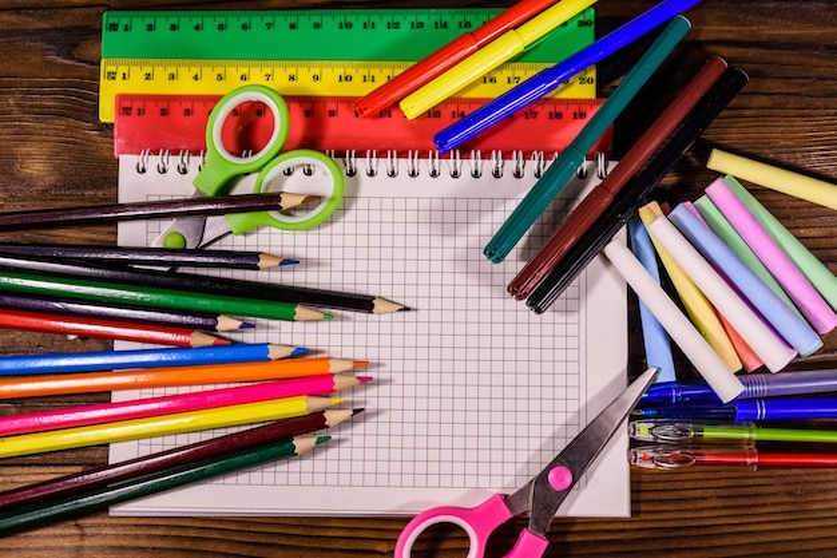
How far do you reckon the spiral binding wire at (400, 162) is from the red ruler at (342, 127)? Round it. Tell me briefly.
About 3 centimeters apart.

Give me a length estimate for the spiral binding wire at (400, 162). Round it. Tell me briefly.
Around 19 centimeters long.

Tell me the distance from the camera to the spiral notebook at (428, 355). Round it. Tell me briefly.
55 centimeters, roughly.

